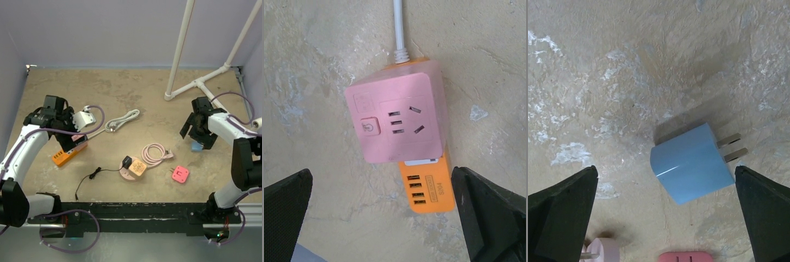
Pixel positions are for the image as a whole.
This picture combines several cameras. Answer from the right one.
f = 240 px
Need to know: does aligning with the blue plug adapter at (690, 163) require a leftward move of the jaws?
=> Nope
